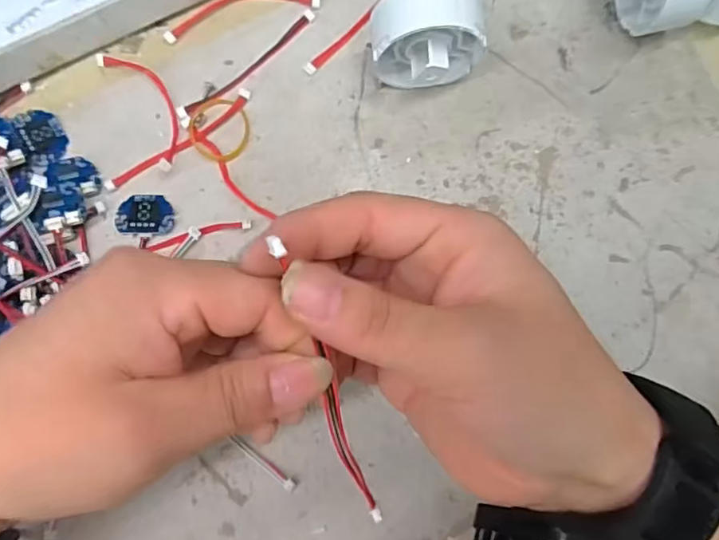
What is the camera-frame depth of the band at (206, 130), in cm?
30.0
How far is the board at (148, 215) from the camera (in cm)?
29.3
